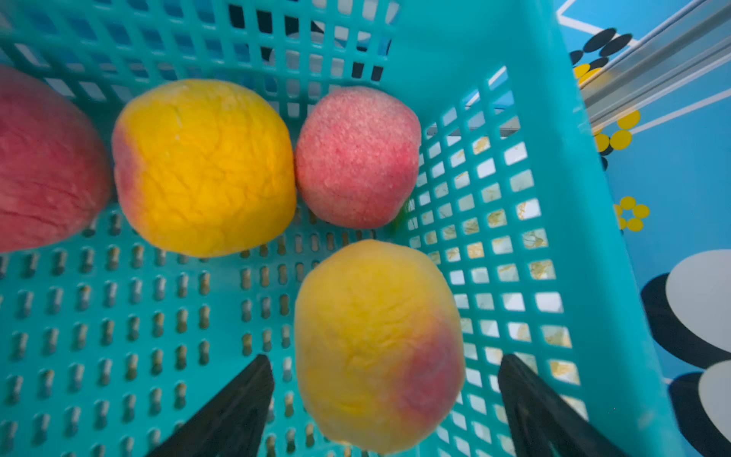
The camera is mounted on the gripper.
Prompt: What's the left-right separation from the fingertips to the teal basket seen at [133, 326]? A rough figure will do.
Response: left: 5 in

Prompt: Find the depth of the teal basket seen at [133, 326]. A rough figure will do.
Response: ~5 in

